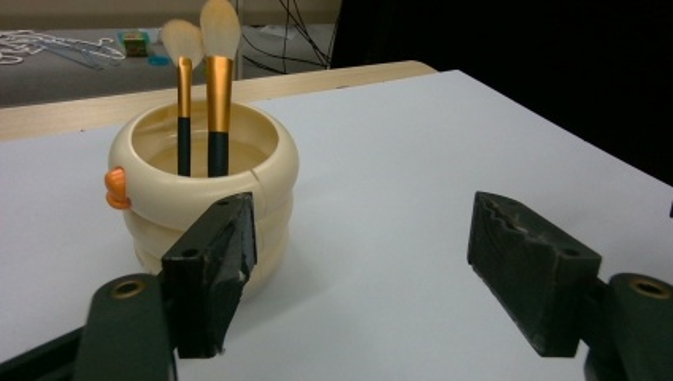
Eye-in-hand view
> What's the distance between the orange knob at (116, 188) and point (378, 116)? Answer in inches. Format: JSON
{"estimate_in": 13.6}
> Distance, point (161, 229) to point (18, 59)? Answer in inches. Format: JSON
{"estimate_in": 83.8}
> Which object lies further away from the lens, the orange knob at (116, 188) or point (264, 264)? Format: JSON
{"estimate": "point (264, 264)"}
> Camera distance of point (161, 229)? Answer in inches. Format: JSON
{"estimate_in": 7.1}
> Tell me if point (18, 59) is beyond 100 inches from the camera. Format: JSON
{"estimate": false}
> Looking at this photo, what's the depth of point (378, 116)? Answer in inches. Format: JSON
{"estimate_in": 18.0}
